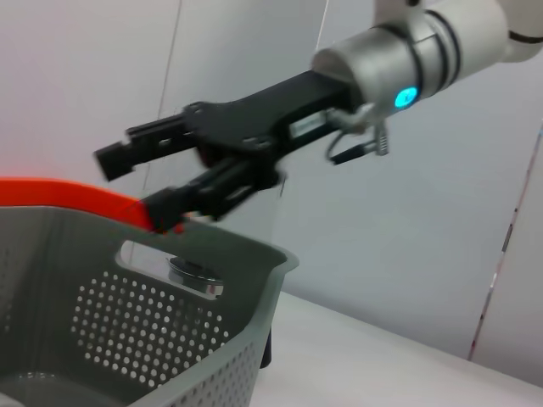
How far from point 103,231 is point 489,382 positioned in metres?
0.584

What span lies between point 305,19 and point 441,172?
335 mm

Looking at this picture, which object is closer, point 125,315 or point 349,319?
point 125,315

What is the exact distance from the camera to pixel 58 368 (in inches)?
19.24

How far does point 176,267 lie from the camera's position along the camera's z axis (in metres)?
0.563

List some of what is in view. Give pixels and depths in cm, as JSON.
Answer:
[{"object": "bin", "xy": [170, 340], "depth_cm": 45.5}]

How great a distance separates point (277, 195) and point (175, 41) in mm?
410

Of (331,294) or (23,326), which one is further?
(331,294)

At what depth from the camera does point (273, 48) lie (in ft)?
2.540

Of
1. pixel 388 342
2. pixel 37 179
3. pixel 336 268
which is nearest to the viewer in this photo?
pixel 37 179

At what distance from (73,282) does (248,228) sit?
407 millimetres

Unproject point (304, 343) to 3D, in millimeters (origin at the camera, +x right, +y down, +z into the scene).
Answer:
(53, 191, 723)

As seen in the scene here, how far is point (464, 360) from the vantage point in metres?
0.809

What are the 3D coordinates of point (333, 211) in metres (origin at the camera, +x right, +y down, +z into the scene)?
(0.119, 0.008, 0.916)

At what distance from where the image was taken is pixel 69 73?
18.23 inches

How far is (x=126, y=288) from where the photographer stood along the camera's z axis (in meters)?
0.471

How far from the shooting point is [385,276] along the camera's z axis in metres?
0.897

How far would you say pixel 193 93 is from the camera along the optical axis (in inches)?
24.83
